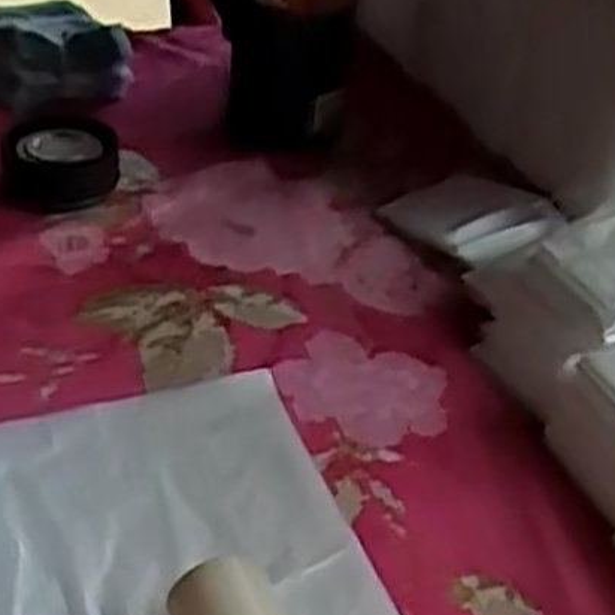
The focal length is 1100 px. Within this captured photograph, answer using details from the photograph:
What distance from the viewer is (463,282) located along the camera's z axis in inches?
23.35

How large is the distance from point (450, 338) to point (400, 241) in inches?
3.08

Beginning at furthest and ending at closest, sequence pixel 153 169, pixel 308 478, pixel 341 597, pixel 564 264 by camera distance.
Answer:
pixel 153 169 > pixel 564 264 > pixel 308 478 > pixel 341 597

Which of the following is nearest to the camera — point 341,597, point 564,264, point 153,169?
point 341,597

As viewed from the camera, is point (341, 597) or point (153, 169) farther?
point (153, 169)

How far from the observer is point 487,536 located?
1.538ft

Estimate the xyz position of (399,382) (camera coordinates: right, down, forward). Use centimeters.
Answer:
(4.5, 3.7, 54.0)

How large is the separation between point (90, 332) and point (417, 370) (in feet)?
0.537

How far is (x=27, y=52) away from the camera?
0.685 m

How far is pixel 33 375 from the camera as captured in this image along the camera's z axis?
0.521 m

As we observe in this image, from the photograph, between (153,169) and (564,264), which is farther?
(153,169)

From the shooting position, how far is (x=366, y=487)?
1.604 ft

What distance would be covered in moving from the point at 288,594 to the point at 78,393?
0.153 meters

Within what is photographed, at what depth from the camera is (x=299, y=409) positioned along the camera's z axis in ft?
1.720

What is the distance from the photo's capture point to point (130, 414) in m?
0.500

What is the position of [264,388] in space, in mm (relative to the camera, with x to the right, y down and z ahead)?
(-20, 39, 520)

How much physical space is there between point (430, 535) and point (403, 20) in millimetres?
477

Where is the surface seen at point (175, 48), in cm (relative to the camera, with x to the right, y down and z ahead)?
(-9.1, -17.7, 76.6)

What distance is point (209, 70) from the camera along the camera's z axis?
77.4cm

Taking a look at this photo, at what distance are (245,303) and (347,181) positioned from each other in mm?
135

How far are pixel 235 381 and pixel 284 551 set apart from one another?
0.097 m

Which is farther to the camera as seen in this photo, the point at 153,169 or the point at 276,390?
the point at 153,169

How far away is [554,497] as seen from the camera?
48.5 centimetres
